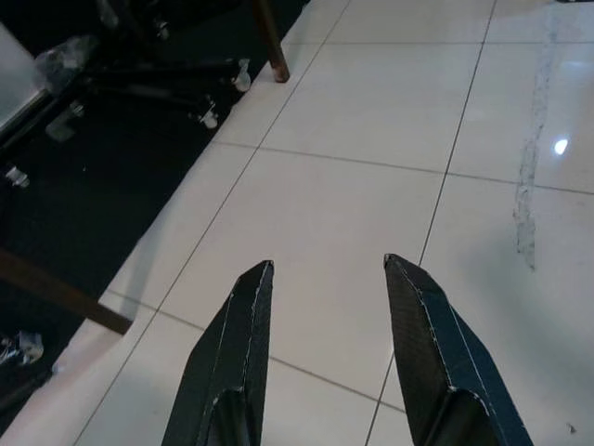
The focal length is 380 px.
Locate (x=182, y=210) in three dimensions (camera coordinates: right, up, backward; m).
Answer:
(-0.322, 0.035, -1.040)

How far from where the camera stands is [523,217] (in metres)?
0.777

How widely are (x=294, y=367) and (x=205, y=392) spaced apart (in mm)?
713

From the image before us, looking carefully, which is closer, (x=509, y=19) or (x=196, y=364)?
(x=196, y=364)

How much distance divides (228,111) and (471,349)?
1243 millimetres

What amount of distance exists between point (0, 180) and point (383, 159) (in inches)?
50.63

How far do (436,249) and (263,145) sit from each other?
0.572m

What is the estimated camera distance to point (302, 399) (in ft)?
2.301

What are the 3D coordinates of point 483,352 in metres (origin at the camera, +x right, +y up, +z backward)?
(0.035, -0.025, -0.072)

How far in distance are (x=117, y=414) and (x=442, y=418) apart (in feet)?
2.891

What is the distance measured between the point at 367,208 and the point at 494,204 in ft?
0.894

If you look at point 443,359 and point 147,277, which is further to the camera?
point 147,277

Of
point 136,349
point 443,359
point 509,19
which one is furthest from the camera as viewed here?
point 509,19

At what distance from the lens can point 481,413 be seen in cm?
6.4

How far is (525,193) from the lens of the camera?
2.634ft

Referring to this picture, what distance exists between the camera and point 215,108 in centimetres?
118.0

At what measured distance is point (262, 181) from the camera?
1017 millimetres

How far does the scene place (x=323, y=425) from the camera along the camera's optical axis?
2.197 ft

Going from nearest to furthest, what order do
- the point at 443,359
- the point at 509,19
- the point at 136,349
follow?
the point at 443,359, the point at 136,349, the point at 509,19

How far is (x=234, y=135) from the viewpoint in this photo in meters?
1.156

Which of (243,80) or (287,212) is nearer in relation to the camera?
(287,212)

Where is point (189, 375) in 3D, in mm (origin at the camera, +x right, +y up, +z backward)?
(-21, -29, -72)

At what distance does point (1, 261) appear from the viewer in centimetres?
60.7
